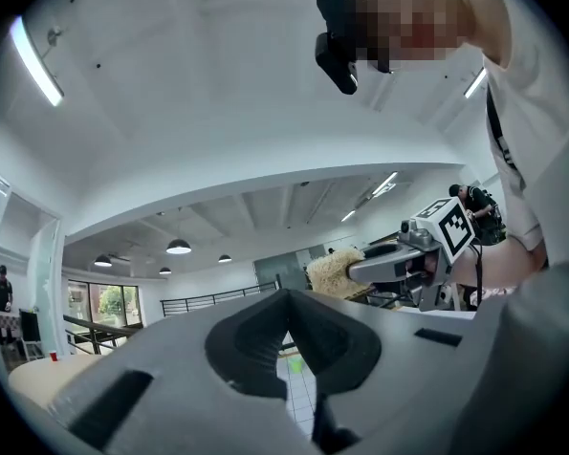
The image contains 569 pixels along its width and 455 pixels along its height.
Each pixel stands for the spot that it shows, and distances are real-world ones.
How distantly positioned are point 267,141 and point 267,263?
5903 millimetres

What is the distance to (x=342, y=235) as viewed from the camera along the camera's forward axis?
7303 millimetres

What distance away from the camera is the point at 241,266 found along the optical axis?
21.097 feet

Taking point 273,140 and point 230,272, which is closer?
point 273,140

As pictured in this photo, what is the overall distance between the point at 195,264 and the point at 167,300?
237.4 cm

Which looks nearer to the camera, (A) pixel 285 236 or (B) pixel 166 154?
(B) pixel 166 154

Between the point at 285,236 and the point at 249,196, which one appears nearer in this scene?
the point at 249,196

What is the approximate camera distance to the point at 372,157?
1480mm

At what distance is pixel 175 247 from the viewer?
2.462 metres

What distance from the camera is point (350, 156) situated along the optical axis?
1.437 meters

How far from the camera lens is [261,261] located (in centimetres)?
664.3

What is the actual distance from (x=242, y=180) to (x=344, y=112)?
188.7cm

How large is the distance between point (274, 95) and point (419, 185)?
18.060 ft

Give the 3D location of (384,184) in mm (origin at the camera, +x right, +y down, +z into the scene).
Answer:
(3075, -1303, 3779)

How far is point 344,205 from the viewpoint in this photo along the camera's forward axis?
619.7 cm

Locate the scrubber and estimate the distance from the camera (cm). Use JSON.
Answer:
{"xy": [333, 268], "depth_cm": 18.2}

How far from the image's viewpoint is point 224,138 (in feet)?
4.474

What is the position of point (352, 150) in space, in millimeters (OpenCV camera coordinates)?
(799, -898, 1471)
